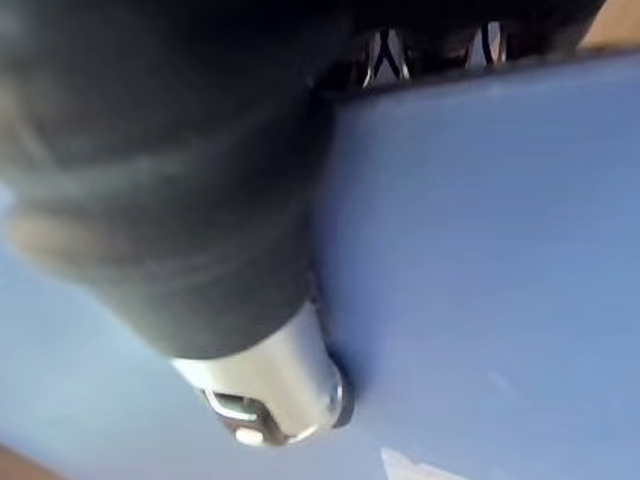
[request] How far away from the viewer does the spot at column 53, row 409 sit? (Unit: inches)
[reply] approx. 7.5 inches
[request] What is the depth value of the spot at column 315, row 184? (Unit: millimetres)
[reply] approx. 77 millimetres
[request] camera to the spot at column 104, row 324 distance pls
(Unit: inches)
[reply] approx. 5.4 inches
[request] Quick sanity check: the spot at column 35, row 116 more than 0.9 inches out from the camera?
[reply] yes
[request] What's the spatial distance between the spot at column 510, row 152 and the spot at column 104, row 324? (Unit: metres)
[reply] approx. 0.121 metres
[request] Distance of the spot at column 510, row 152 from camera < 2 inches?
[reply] no
